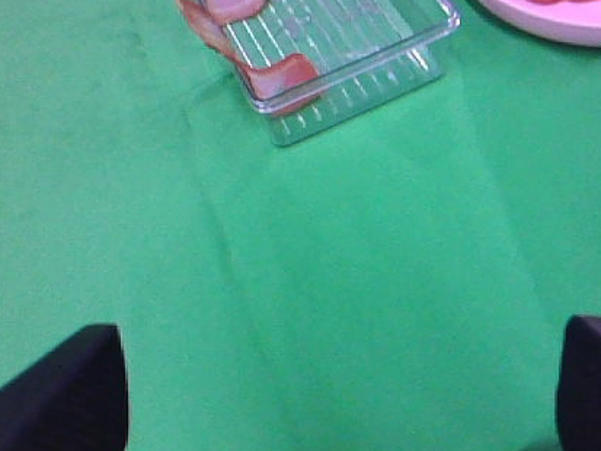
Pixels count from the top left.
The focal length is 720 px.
Prompt: In terms of depth, which comes first from the camera: the surface at (579, 118) or the surface at (51, 400)?
Response: surface at (51, 400)

Prompt: Of the surface at (446, 271) and the surface at (418, 64), which sits deeper in the scene?
Response: surface at (418, 64)

Prompt: How much distance separates the camera from the surface at (285, 329) (cm)?
Response: 38.1

Prompt: Could you estimate how far the surface at (543, 434) is from the camera (cm)?
Response: 33.7

Prompt: Less than 90 cm between the lens and the surface at (170, 409)?
Response: Yes

